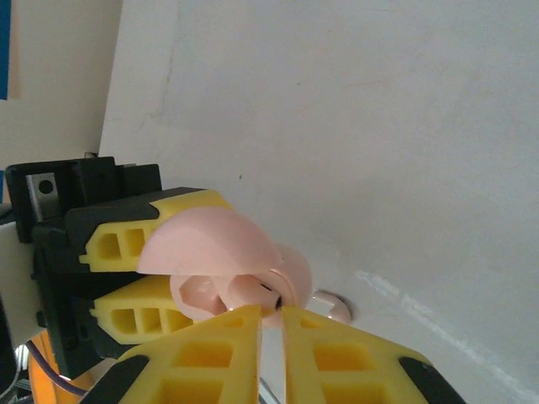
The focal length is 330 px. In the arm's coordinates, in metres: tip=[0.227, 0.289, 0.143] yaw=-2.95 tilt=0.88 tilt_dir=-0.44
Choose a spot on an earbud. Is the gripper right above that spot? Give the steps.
Earbud: at (339, 313)
Where the gripper would land: (432, 262)
Gap right in the picture ≈ -0.057 m
Gap up in the picture ≈ -0.040 m
Picture right, in the arm's axes = (cos(yaw), sin(yaw)) = (cos(-2.95), sin(-2.95)) = (-0.982, -0.190)
Picture up, in the arm's axes = (-sin(yaw), cos(yaw)) = (0.190, -0.982)
Move = gap right × picture right + gap up × picture up = -0.057 × (-0.982, -0.190) + (-0.040) × (0.190, -0.982) = (0.048, 0.050) m
Goal = tip + move = (0.227, 0.289) + (0.048, 0.050) = (0.275, 0.339) m
Length of the move = √(0.048² + 0.050²) = 0.069 m
Lined up (within 0.02 m)? 0.069 ≥ 0.02, so no
